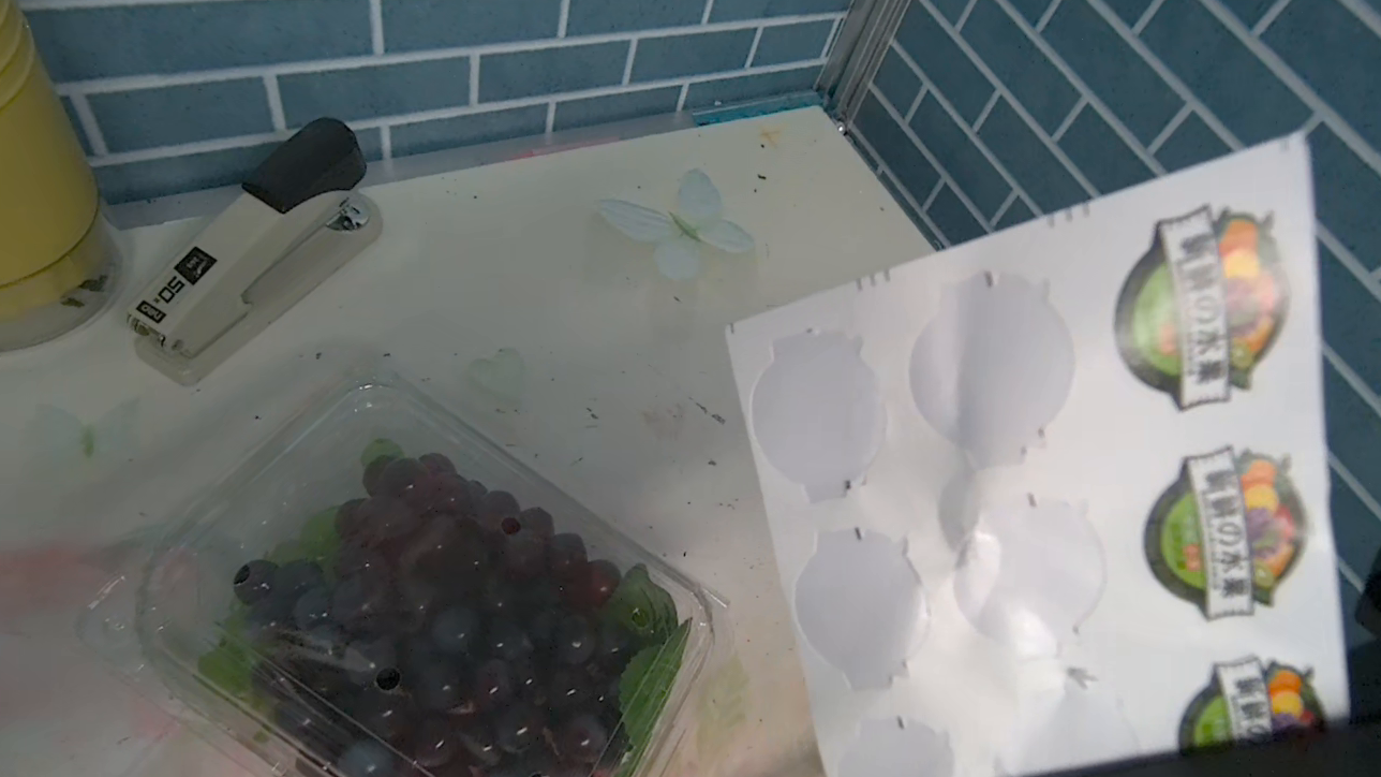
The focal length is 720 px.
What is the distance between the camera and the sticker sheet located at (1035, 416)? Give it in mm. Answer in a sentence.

The camera is separated from the sticker sheet located at (1035, 416) by 107 millimetres.

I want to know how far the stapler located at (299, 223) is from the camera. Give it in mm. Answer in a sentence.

The depth of the stapler located at (299, 223) is 382 millimetres.

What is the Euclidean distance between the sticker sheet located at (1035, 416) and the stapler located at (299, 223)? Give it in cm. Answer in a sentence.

The straight-line distance between the sticker sheet located at (1035, 416) and the stapler located at (299, 223) is 40.3 centimetres.

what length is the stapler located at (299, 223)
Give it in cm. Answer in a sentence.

In real life, the stapler located at (299, 223) is about 14.4 centimetres long.

